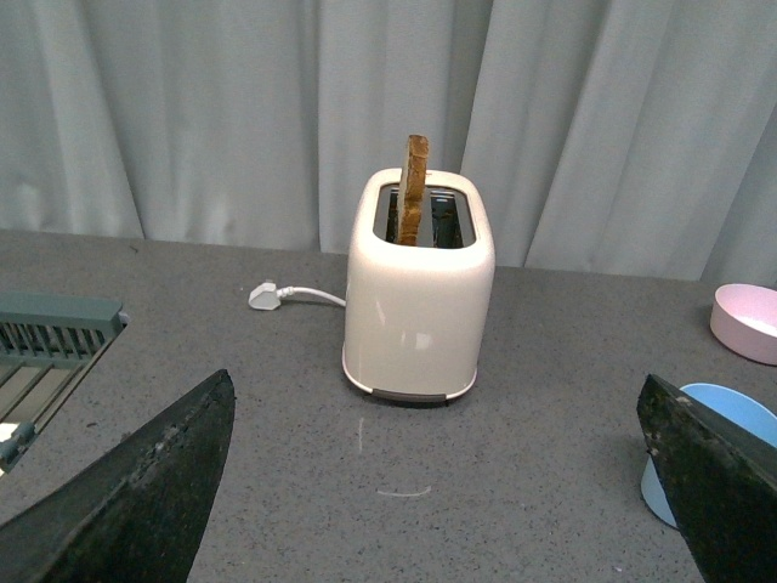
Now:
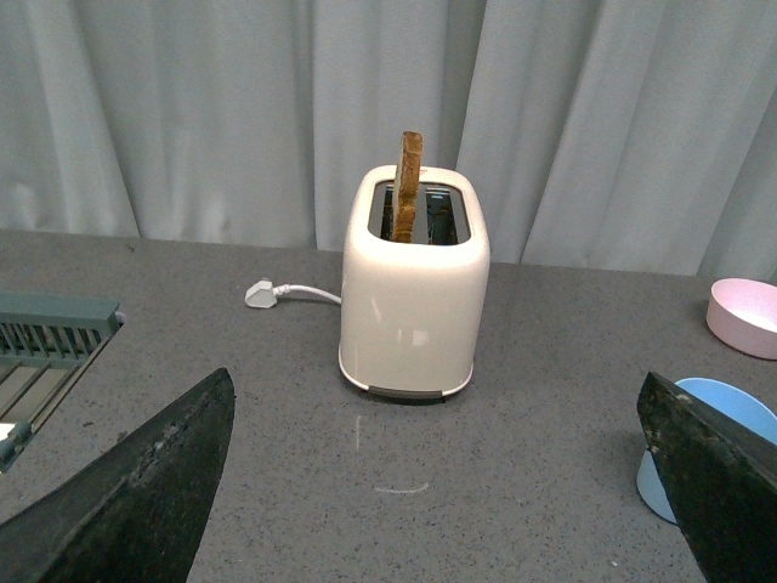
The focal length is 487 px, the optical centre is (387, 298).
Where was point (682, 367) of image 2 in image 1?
[686, 372]
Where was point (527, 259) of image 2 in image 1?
[531, 263]
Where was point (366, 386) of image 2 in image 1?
[369, 389]
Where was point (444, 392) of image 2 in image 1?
[448, 396]
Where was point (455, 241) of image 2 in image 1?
[460, 244]
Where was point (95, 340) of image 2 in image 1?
[98, 341]
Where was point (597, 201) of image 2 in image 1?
[601, 205]
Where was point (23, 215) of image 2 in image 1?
[27, 215]
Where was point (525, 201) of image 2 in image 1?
[529, 204]
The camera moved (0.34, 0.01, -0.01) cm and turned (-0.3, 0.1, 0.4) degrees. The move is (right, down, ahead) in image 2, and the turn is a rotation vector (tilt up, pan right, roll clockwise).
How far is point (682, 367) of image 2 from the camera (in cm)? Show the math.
Match in image 1: (686, 372)
Lens distortion: small
Without the rotation = (686, 372) rotated by (0.3, -0.1, -0.4) degrees = (685, 367)
Parallax in x = 685 - 682 = 3 px, too small to triangulate
Depth by eye ≈ 55.1 cm
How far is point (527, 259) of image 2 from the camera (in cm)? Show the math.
Match in image 1: (531, 263)
Lens distortion: small
Without the rotation = (531, 263) rotated by (0.3, -0.1, -0.4) degrees = (530, 259)
Parallax in x = 530 - 527 = 3 px, too small to triangulate
Depth by eye ≈ 72.3 cm
